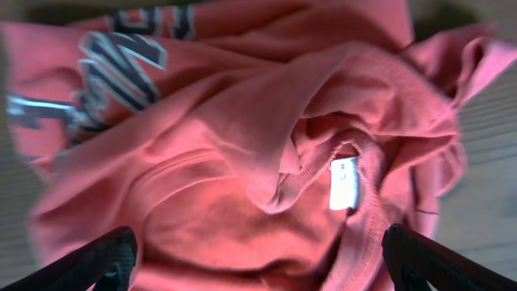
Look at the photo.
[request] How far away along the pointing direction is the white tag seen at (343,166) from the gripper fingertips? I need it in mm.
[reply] 61 millimeters
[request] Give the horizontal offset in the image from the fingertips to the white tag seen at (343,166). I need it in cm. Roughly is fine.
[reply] 5 centimeters to the right
